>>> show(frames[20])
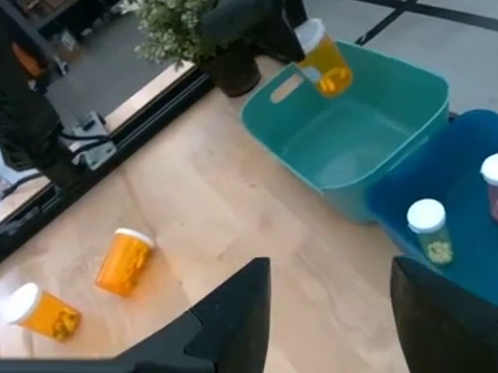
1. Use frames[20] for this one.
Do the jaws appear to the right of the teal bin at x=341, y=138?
no
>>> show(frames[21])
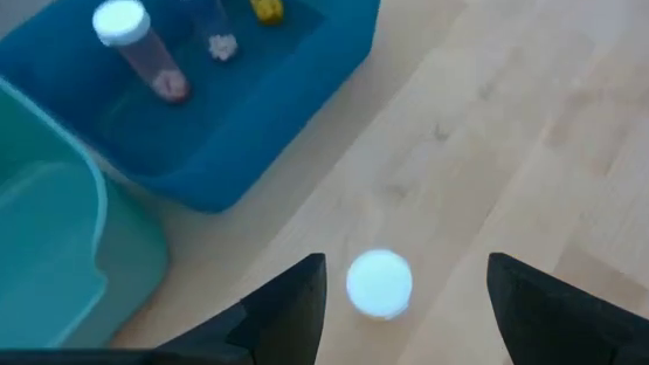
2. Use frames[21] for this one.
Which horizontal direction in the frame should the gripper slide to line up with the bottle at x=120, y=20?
left
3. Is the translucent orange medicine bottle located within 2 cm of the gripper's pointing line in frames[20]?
no
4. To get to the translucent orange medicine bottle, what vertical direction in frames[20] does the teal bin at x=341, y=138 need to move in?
up
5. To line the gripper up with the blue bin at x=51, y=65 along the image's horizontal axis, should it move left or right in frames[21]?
left
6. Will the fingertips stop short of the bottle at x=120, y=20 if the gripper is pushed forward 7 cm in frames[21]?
yes
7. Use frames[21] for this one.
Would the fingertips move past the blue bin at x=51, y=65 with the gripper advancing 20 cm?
yes
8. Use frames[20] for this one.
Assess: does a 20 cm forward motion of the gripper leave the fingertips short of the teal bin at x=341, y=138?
yes
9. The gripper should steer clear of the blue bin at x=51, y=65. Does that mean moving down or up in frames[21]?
down
